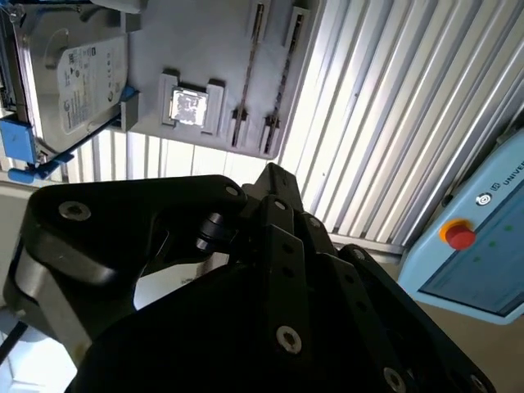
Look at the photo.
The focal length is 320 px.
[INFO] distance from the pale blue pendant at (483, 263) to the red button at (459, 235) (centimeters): 9
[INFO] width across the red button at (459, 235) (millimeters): 36
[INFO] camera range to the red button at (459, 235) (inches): 15
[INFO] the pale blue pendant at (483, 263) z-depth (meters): 0.42
